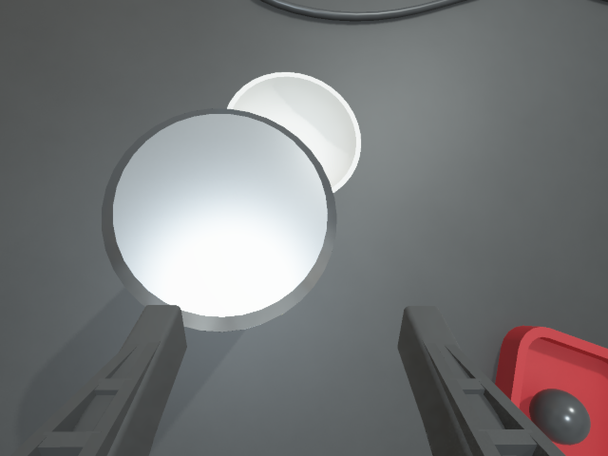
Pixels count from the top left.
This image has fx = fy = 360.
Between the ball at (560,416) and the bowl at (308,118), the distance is 23.2 cm.
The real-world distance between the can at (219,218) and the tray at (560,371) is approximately 25.9 cm.
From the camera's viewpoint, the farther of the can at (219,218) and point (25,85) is point (25,85).
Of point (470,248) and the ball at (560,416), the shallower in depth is the ball at (560,416).
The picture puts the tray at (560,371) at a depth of 24.2 cm.
